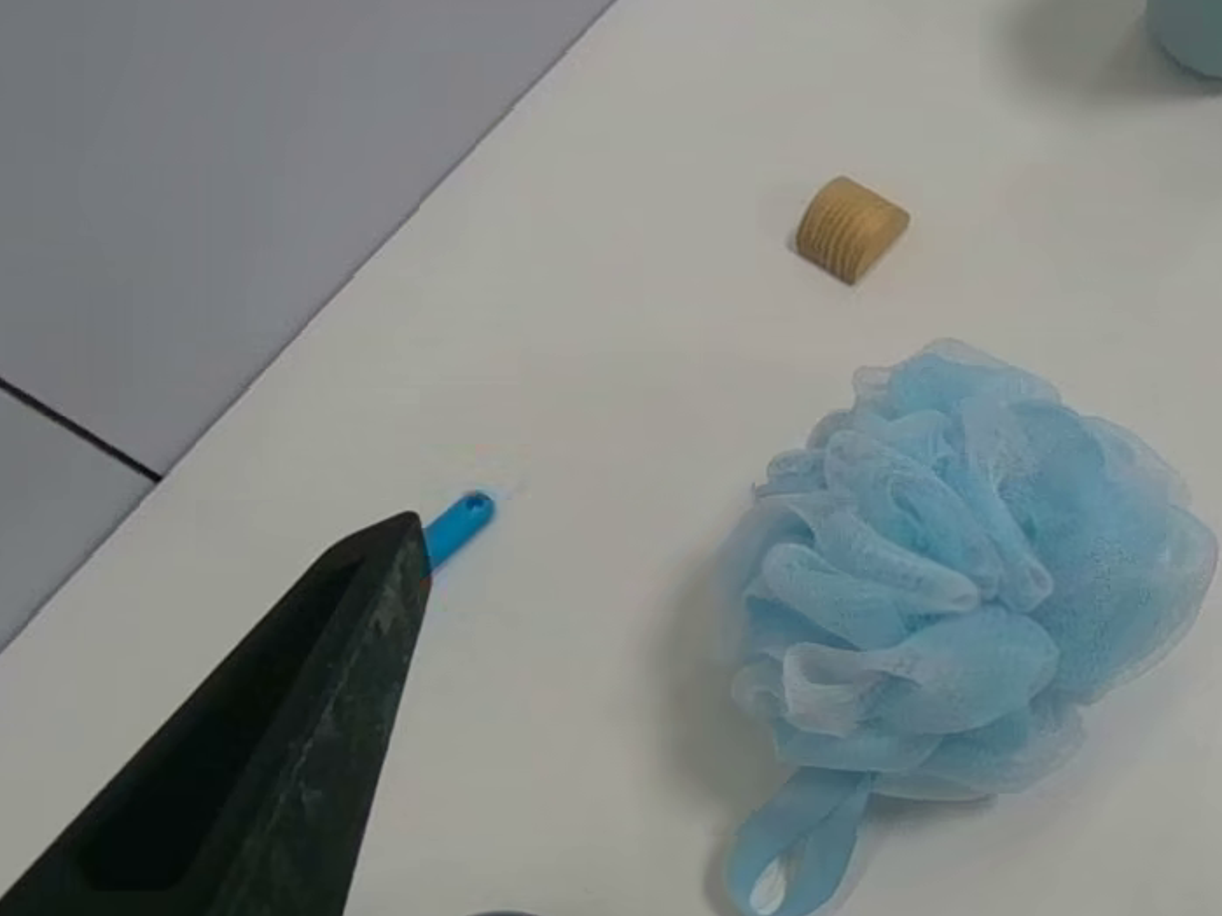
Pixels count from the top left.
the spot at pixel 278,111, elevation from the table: 91 mm
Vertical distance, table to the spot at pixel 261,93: 100 mm
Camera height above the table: 379 mm
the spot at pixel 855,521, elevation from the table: 114 mm
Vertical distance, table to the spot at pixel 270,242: 51 mm
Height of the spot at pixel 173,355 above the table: 46 mm
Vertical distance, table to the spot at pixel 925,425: 103 mm
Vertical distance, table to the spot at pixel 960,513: 107 mm
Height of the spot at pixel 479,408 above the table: 0 mm
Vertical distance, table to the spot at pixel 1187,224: 0 mm
